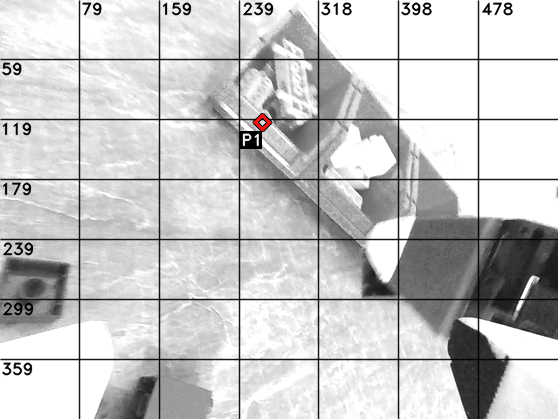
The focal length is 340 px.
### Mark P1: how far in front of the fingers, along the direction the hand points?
About 273 millimetres.

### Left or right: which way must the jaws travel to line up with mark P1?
Left.

